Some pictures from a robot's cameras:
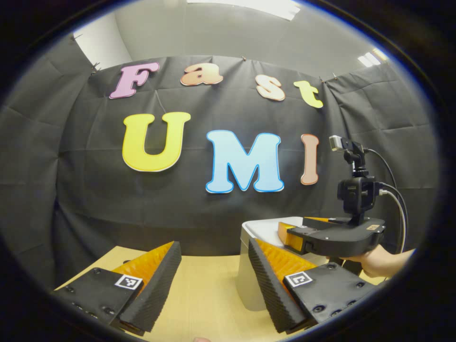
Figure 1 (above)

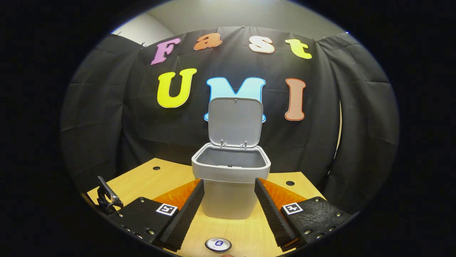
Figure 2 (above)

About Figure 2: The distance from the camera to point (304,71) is 526 millimeters.
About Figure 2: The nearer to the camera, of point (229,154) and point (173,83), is point (229,154).
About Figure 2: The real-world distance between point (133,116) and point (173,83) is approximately 460 millimeters.
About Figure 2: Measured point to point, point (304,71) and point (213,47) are 649 millimeters apart.
